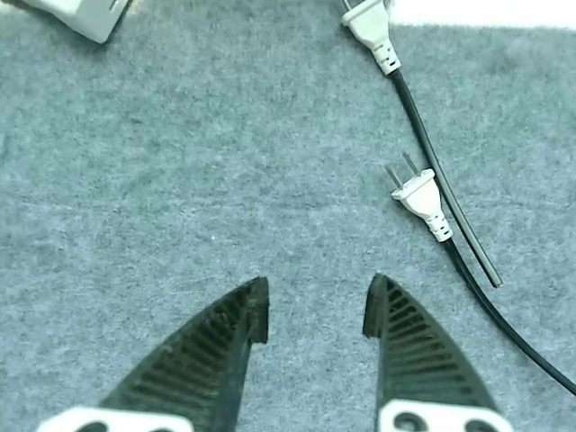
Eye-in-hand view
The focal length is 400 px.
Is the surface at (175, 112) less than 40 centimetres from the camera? yes
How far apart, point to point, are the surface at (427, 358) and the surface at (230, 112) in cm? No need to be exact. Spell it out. seventeen centimetres
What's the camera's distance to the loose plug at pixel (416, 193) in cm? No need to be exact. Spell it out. twenty-two centimetres
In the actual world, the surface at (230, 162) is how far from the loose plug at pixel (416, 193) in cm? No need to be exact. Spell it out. ten centimetres
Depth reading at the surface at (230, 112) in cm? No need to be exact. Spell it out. twenty-two centimetres
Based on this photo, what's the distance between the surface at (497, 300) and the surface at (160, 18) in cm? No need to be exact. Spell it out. twenty-four centimetres
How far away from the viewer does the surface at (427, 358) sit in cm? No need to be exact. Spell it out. nine centimetres
